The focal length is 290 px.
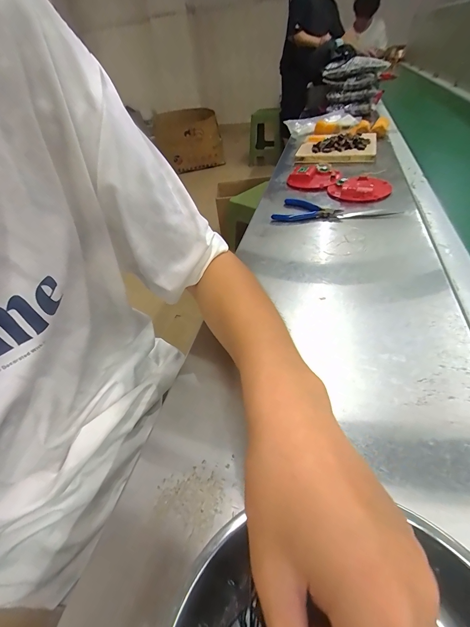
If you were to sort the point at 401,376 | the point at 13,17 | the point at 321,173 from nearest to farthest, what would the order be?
the point at 13,17
the point at 401,376
the point at 321,173

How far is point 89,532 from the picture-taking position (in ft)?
0.980

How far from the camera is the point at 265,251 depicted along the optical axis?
0.503m

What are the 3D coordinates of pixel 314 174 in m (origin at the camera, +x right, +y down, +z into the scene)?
(0.175, -0.306, 0.643)

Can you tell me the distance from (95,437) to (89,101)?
29.3cm

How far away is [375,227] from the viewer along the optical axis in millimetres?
483

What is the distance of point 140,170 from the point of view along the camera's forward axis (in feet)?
0.766

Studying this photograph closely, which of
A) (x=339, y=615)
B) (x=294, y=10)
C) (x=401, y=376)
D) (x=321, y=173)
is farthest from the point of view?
(x=294, y=10)

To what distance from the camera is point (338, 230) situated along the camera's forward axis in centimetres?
49.4

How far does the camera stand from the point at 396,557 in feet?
0.364

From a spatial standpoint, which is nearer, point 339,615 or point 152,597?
point 339,615

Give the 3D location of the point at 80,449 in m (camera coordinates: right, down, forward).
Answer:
(-0.155, 0.136, 0.292)

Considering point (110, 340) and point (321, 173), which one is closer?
point (110, 340)

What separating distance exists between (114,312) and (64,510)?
0.657ft

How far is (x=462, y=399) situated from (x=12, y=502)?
1.371 ft

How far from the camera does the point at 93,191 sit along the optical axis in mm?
217

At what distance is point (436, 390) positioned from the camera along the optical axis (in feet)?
0.876

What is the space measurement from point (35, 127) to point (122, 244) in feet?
0.368

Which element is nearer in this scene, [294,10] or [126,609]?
[126,609]

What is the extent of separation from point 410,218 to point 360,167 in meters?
0.296

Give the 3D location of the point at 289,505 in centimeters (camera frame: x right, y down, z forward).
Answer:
(2.5, 8.6, 13.1)

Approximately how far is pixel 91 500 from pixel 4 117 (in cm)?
33.8

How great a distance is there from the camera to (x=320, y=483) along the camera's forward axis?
0.437ft
